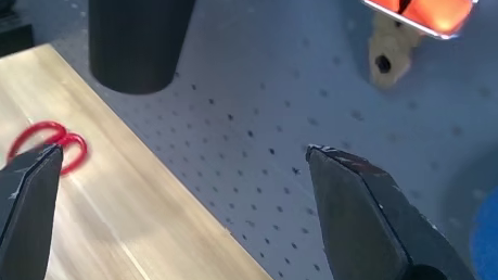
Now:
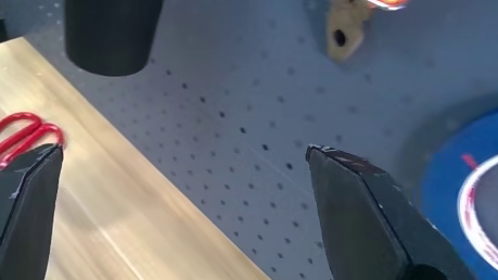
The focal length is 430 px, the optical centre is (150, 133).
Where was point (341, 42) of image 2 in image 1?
[385, 69]
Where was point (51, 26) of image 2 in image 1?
[77, 34]
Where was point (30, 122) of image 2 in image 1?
[55, 131]
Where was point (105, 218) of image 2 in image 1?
[127, 233]
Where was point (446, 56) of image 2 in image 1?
out of view
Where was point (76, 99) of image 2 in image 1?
[101, 108]
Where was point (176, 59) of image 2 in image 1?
[203, 74]
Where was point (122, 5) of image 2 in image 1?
[147, 24]
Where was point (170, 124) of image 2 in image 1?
[196, 139]
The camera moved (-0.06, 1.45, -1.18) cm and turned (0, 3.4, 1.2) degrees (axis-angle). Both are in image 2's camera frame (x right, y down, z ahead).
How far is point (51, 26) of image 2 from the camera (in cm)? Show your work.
In image 1: (77, 34)
Lens distortion: small
Without the rotation = (77, 34) rotated by (0, -3.4, -1.2) degrees = (48, 35)
Parallax in y = 35 - 26 = 9 px, too small to triangulate
Estimated depth ≈ 58.0 cm
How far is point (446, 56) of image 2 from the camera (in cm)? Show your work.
In image 1: out of view, so can't triangulate
Estimated depth ≈ 21.0 cm
